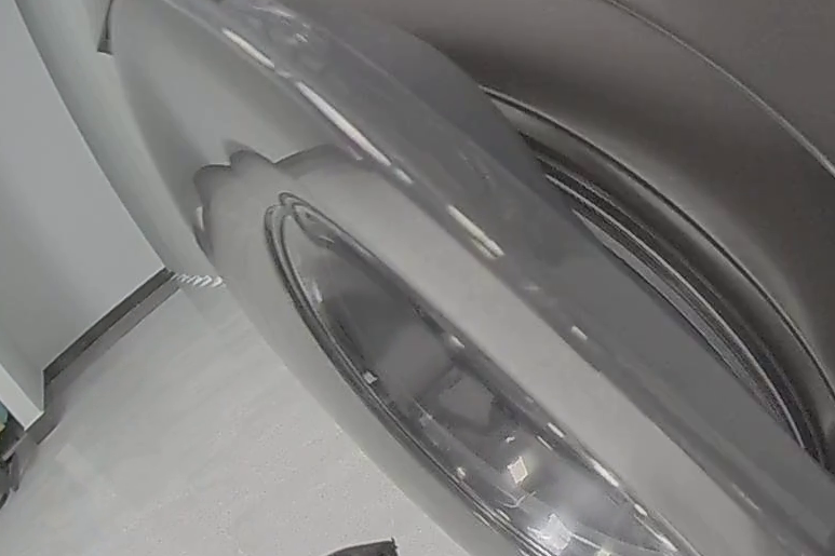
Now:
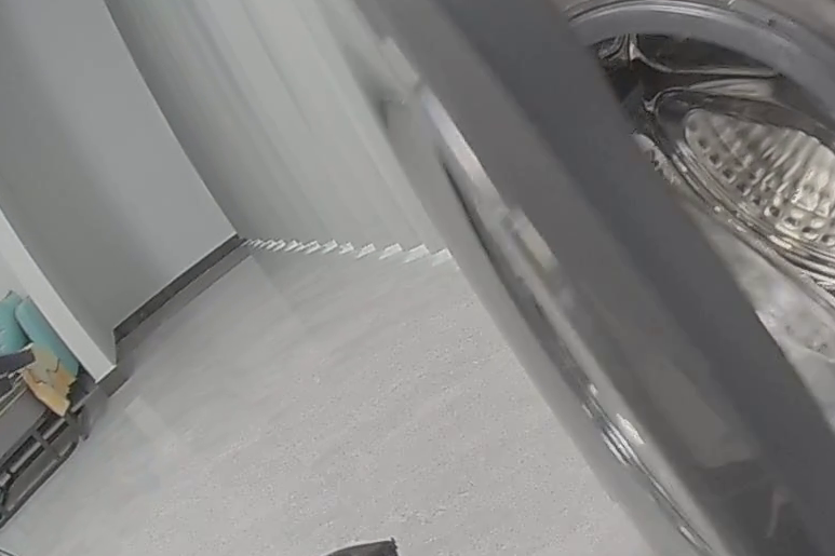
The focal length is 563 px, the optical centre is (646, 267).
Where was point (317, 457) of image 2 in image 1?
[234, 518]
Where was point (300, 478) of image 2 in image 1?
[219, 541]
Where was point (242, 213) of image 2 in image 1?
[168, 247]
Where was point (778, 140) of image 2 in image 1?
hidden
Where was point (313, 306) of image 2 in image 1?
[236, 348]
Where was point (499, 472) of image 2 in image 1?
[410, 540]
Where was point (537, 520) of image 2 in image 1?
out of view
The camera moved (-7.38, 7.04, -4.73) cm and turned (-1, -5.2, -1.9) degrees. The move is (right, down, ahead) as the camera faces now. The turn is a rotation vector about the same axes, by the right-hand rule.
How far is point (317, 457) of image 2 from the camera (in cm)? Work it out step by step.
Match in image 1: (234, 518)
Lens distortion: too large to triangulate
Depth by eye ≈ 111.9 cm
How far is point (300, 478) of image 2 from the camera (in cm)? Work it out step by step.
Match in image 1: (219, 541)
Lens distortion: too large to triangulate
Depth by eye ≈ 106.5 cm
